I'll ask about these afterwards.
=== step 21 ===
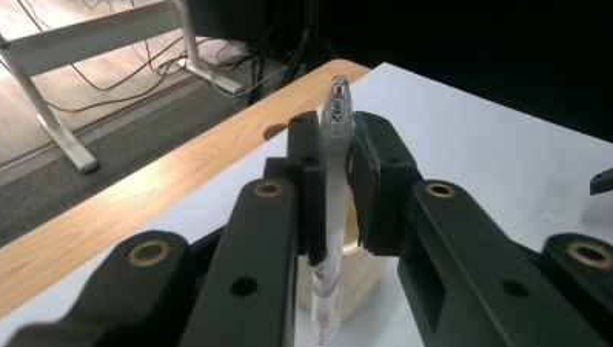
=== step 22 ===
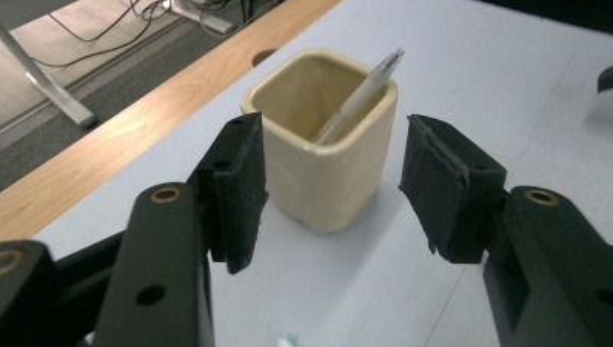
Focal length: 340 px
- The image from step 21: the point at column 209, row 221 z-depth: 0.337 m
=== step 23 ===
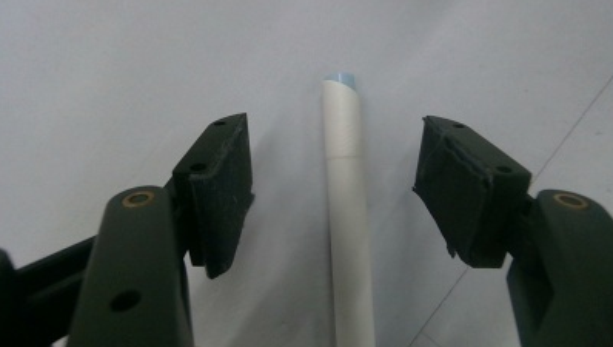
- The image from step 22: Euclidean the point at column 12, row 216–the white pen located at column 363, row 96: 0.348 m
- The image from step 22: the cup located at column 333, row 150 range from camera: 0.182 m
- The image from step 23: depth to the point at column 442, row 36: 0.119 m
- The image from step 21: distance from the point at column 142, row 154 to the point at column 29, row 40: 0.566 m
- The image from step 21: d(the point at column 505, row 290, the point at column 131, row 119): 1.734 m
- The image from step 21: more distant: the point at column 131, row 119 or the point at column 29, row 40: The point at column 131, row 119
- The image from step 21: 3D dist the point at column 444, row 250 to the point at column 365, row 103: 0.448 m
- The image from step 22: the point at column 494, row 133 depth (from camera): 0.322 m
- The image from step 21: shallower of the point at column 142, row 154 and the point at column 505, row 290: The point at column 505, row 290
